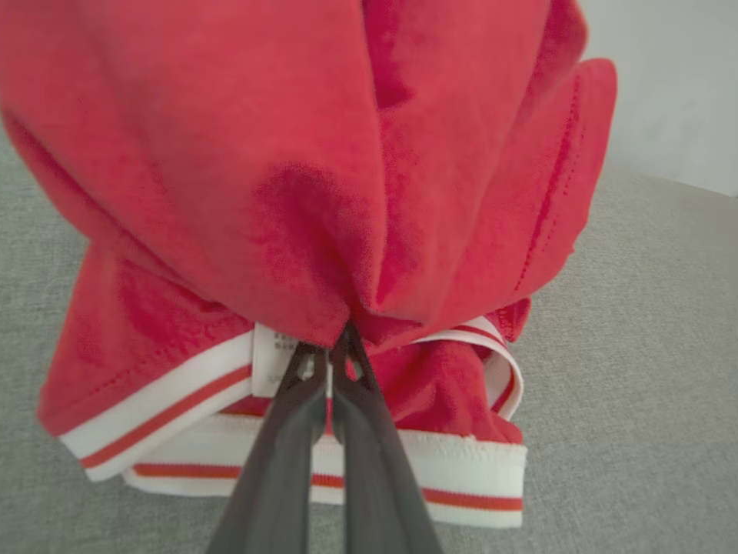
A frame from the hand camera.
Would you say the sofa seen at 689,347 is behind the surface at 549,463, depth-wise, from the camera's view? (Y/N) Y
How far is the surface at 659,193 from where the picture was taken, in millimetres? Depth: 273 millimetres.
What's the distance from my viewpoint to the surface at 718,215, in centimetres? Looks like 28 centimetres.
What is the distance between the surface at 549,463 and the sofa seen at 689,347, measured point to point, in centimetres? The distance is about 11 centimetres.
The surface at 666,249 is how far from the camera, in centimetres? It's 23 centimetres away.
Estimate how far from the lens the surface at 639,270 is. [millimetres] About 211 millimetres.
